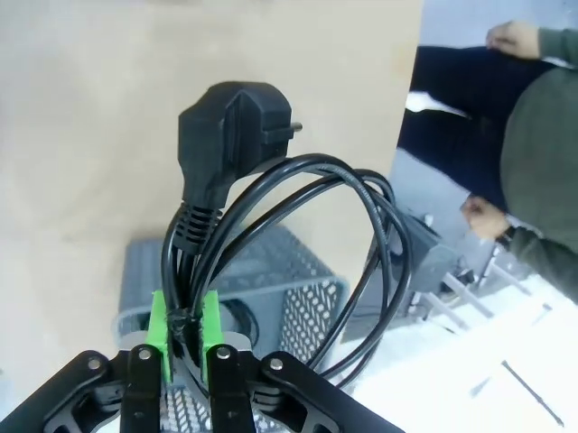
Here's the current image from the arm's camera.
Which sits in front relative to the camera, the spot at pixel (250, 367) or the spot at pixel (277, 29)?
the spot at pixel (250, 367)
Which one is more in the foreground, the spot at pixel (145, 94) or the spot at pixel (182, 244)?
the spot at pixel (182, 244)
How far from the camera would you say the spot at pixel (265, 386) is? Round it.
roughly 10 centimetres
